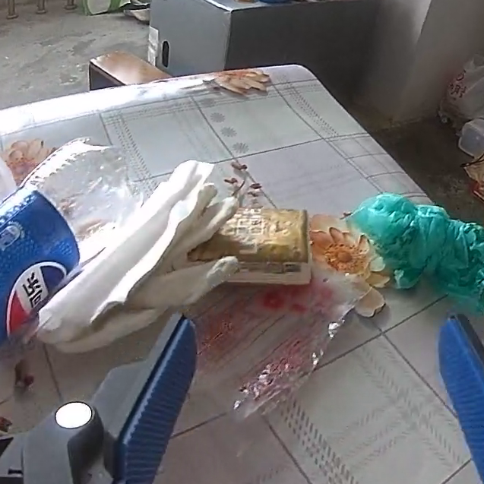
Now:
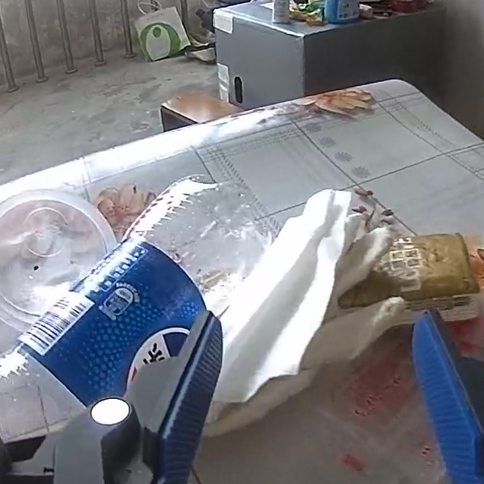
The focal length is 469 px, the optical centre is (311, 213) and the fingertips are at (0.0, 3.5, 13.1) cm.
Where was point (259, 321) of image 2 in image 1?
[110, 264]
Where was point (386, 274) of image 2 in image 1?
[230, 237]
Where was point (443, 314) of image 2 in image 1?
[277, 277]
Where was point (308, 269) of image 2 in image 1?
[160, 225]
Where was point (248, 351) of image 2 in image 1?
[97, 287]
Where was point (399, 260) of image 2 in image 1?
[244, 226]
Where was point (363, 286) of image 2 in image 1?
[209, 245]
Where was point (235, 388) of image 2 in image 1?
[82, 314]
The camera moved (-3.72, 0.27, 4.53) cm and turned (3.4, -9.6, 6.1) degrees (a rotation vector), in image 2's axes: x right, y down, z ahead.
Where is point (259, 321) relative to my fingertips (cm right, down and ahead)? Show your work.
Same point in image 1: (110, 264)
Lens distortion: too large to triangulate
Estimated depth ≈ 18.7 cm
Right of the camera = (x − centre x) × depth ÷ focal length = (259 − 311) × 18.7 ÷ 469 = -2.1 cm
Down from the camera = (y − centre y) × depth ÷ focal length = (321 − 213) × 18.7 ÷ 469 = 4.3 cm
Offset = (right, down, depth) − fingertips = (-2.1, 4.3, 18.7) − (0.0, 3.5, 13.1) = (-2.1, 0.8, 5.6) cm
Between the fingers? no
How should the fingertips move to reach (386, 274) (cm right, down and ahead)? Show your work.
Same point in image 1: (230, 237)
Lens distortion: small
With the camera's turn undone = (230, 237) rotated by (-3.4, 9.6, -6.1) degrees = (313, 269)
Disparity in x = 313 − 386 = -73 px
Pixels from centre = 313 − 311 = 2 px
Depth = (focal length × move right − pixels from centre × move ahead) ÷ disparity = (469 × (-3.72) − 2 × 4.53) ÷ (-73) = (-1744.68 − 9.06) ÷ (-73) = -1753.74 ÷ (-73) = 24.0 cm
Right of the camera = (x − centre x) × depth ÷ focal length = (386 − 311) × 24.0 ÷ 469 = 3.8 cm
Down from the camera = (y − centre y) × depth ÷ focal length = (274 − 213) × 24.0 ÷ 469 = 3.1 cm
Offset = (right, down, depth) − fingertips = (3.8, 3.1, 24.0) − (0.0, 3.5, 13.1) = (3.8, -0.4, 10.9) cm
Between the fingers? no
